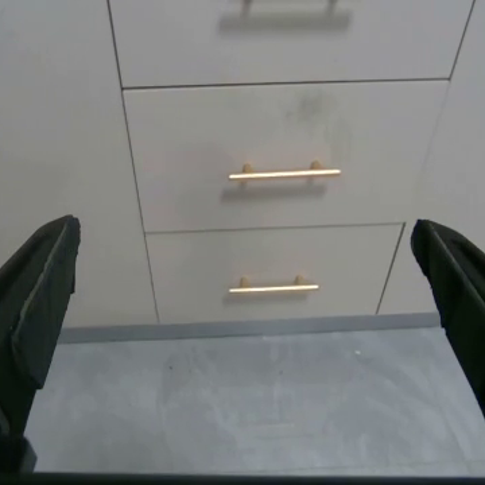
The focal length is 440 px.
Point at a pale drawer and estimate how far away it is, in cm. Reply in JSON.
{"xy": [340, 256], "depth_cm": 75.7}
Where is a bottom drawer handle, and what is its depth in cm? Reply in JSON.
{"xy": [301, 287], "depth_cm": 79.8}
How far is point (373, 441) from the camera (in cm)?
73.0
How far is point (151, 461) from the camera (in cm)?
71.0
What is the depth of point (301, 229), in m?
0.713
